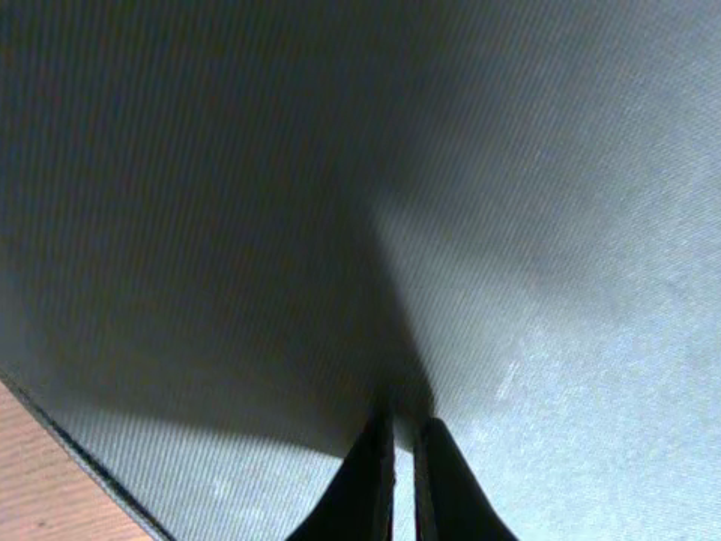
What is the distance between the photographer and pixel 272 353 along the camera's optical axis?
0.084 meters

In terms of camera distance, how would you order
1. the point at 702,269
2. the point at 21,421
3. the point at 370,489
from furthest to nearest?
1. the point at 21,421
2. the point at 702,269
3. the point at 370,489

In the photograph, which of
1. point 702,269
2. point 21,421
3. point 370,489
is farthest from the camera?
point 21,421

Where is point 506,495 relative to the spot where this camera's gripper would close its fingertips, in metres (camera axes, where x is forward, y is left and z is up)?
(0.008, -0.023, -0.015)

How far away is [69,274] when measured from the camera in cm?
7.5

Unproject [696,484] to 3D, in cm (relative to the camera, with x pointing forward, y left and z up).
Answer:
(10.7, -7.9, -5.1)

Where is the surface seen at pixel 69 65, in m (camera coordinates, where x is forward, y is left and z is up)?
(0.065, 0.036, 0.026)

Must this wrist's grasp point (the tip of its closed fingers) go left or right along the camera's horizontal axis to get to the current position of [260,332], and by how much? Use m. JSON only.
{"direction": "left", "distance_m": 0.025}

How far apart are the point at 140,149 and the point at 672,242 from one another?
8.9 centimetres

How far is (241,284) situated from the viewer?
0.258 feet

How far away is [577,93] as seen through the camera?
72mm

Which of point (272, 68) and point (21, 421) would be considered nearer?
point (272, 68)

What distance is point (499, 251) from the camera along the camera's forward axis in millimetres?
81

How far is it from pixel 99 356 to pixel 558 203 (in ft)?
0.256

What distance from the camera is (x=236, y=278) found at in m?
0.078

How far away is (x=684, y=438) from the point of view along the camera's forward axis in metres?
0.101

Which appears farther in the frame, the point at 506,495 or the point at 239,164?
the point at 506,495

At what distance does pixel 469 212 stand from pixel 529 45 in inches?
1.02

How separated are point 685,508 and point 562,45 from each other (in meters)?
0.112

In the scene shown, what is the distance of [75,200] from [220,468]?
5.2cm

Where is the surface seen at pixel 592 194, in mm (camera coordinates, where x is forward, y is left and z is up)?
(79, -39, 13)

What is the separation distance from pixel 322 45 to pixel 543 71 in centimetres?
3.2

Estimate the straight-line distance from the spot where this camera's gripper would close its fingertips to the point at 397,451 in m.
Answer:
0.002

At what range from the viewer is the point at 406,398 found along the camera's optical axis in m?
0.091

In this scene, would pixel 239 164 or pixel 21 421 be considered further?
pixel 21 421

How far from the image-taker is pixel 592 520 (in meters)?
0.107

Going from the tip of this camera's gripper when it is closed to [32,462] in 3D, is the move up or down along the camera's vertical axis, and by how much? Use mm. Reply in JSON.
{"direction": "down", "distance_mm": 34}
